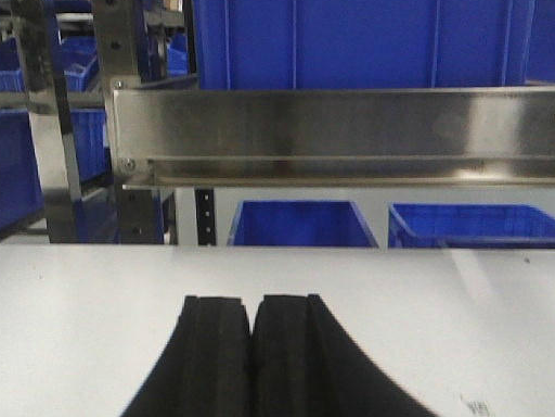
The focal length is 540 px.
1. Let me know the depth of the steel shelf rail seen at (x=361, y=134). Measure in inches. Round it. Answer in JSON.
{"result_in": 21}
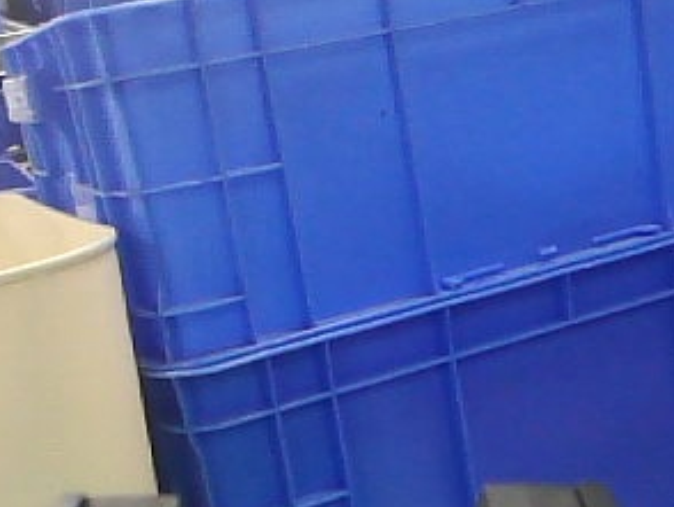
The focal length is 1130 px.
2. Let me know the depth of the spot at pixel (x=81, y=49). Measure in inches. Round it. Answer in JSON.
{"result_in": 19}
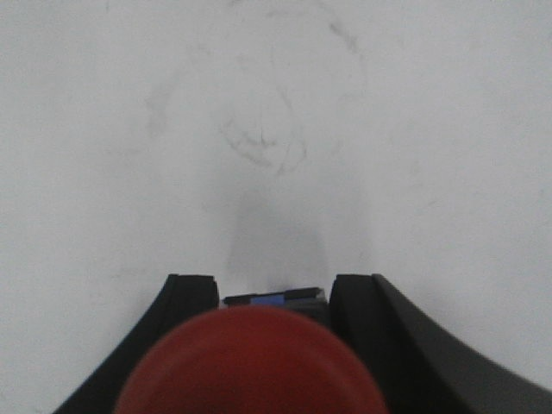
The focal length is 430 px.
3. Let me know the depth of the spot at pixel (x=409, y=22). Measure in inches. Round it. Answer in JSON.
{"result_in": 6}
